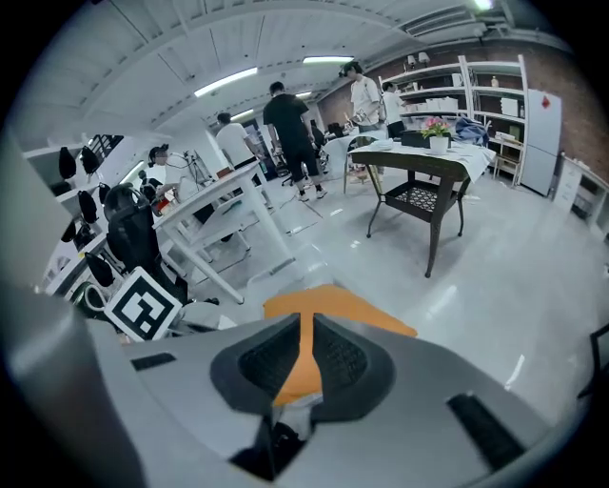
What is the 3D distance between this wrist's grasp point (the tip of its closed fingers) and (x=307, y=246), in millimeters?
730

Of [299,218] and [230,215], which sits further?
[299,218]

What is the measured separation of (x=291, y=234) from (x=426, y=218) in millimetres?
1221

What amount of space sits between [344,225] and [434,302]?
97.5cm

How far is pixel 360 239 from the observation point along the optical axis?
1.16 meters

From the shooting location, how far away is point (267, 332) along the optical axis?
0.07 metres

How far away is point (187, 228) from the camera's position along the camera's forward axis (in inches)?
56.28

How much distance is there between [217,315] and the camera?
0.59 m

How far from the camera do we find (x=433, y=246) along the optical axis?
2.081 ft

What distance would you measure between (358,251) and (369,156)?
2.179 feet

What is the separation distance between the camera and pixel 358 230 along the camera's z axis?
125.2 centimetres

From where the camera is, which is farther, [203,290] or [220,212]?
[203,290]

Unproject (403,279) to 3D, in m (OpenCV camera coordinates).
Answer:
(0.583, 0.221, 0.770)

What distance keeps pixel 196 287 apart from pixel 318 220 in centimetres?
162.0

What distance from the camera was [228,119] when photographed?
1.41m

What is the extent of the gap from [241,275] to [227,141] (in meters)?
1.73

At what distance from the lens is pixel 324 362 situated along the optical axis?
0.09 m

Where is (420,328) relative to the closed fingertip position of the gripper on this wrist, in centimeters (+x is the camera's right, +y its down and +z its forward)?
(56.0, 36.7, 43.6)

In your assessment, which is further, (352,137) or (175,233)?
(352,137)

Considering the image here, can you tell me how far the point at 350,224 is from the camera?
1.36 meters

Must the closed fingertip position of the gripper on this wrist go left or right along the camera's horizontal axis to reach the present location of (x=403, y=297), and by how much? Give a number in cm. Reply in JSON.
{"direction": "right", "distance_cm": 54.3}

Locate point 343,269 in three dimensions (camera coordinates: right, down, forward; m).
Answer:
(0.244, 0.181, 0.988)

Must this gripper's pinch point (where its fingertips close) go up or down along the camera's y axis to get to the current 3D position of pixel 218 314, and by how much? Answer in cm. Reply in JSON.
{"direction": "down", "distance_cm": 29.8}

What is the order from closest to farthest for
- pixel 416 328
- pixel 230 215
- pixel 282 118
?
pixel 416 328 < pixel 230 215 < pixel 282 118

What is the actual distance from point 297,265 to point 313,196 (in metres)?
1.58

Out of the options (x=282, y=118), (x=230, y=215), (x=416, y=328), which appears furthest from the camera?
(x=282, y=118)

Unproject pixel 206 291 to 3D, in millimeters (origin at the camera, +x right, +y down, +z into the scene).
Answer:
(-1077, 500, 1281)
